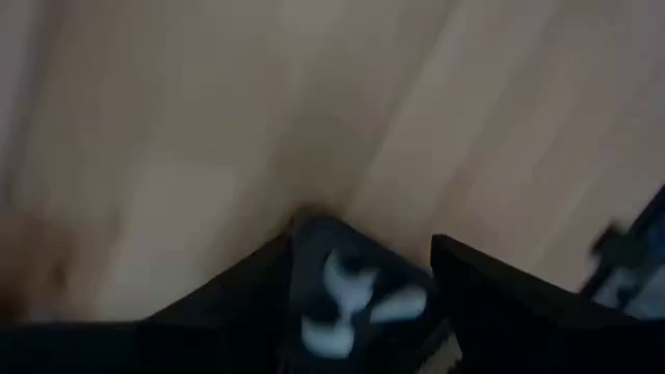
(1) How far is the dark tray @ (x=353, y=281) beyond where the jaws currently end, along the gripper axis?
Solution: Around 4 centimetres to go.
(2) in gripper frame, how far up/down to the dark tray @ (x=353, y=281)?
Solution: Move 4 centimetres down.
